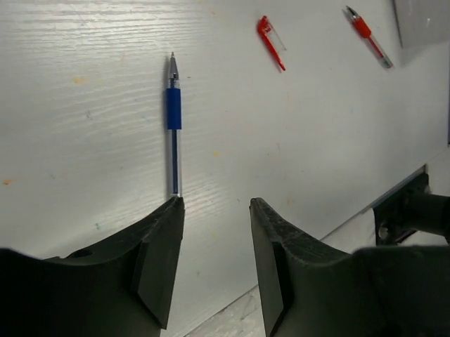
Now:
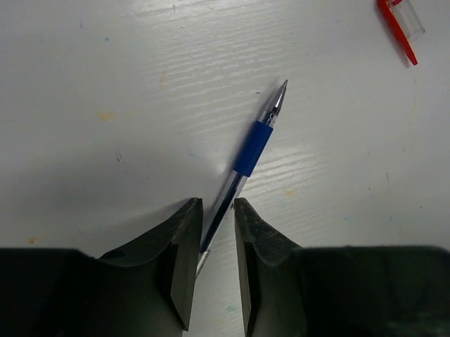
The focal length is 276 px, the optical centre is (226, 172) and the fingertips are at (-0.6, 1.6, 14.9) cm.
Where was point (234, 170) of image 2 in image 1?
[169, 128]
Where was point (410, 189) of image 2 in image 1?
[294, 157]
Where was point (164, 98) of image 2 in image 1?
[124, 72]
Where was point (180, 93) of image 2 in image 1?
[135, 70]
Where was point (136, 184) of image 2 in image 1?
[101, 138]
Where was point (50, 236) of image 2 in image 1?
[25, 179]
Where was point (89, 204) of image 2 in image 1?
[62, 152]
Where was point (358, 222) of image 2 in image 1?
[264, 180]
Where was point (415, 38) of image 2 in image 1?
[281, 54]
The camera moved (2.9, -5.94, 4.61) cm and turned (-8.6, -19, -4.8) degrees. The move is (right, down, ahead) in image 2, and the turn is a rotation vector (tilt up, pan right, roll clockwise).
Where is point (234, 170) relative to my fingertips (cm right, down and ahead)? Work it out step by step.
In image 1: (169, 128)
Lens distortion: small
Corrected for the turn = (169, 128) rotated by (8.6, 19, 4.8) degrees = (267, 84)
Parallax in y = 84 - 170 = -86 px
Pixels from centre = 84 - 172 = -88 px
Depth = (focal length * move down - pixels from centre * move ahead) / parallax = (276 * (-5.94) - (-88) * 4.61) / (-86) = (-1639.44 - (-405.68)) / (-86) = -1233.76 / (-86) = 14.3 cm
Right of the camera = (x - centre x) * depth / focal length = (234 - 226) * 14.3 / 276 = 0.4 cm
Down from the camera = (y - centre y) * depth / focal length = (170 - 172) * 14.3 / 276 = -0.1 cm
From the fingertips = (right, down, depth) - fingertips = (0.4, -0.1, 14.3) - (-0.6, 1.6, 14.9) = (1.0, -1.7, -0.6) cm
Would closing now pinch that exact spot? maybe
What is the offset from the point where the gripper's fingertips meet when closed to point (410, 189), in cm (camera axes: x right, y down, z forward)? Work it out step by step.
In image 1: (294, 157)
Lens distortion: small
Corrected for the turn = (294, 157) rotated by (8.6, 19, 4.8) degrees = (410, 120)
Parallax in y = 120 - 189 = -69 px
Pixels from centre = 120 - 172 = -52 px
Depth = (focal length * move down - pixels from centre * move ahead) / parallax = (276 * (-5.94) - (-52) * 4.61) / (-69) = (-1639.44 - (-239.72)) / (-69) = -1399.72 / (-69) = 20.3 cm
Right of the camera ~ 13.7 cm
Down from the camera ~ 1.3 cm
From the fingertips = (right, down, depth) - fingertips = (13.7, 1.3, 20.3) - (-0.6, 1.6, 14.9) = (14.3, -0.3, 5.4) cm
Would closing now pinch that exact spot? no
